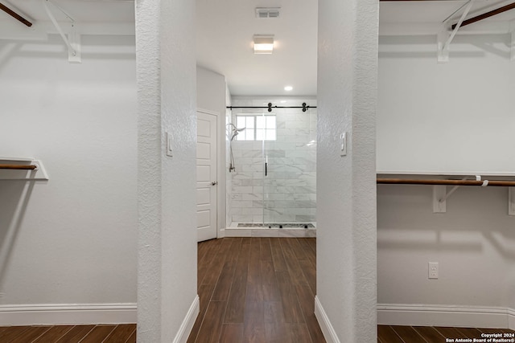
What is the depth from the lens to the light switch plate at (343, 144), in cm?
123.4
